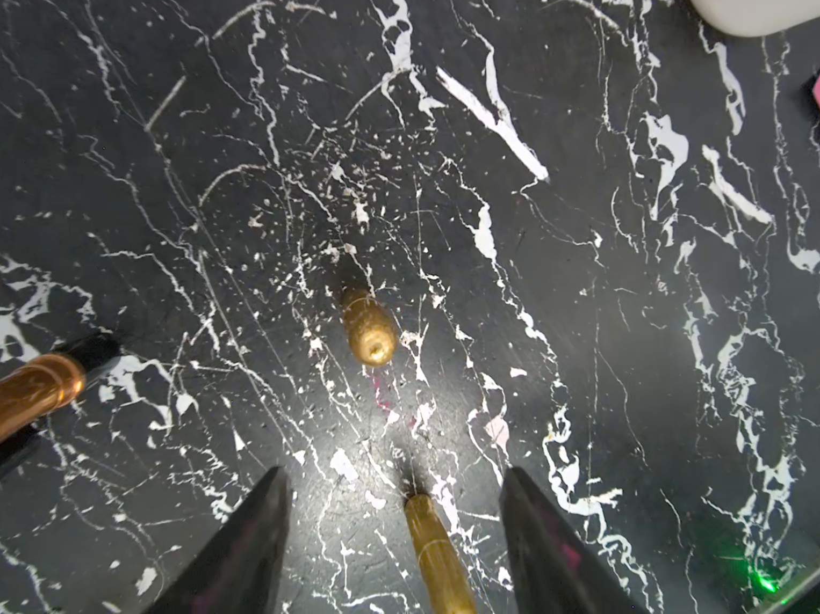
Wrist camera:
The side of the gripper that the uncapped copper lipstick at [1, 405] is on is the left.
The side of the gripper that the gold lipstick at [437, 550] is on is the right.
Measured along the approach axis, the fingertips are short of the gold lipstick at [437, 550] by 4 centimetres.
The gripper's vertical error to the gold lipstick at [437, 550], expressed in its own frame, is 10 centimetres down.
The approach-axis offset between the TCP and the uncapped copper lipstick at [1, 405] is 2 centimetres.
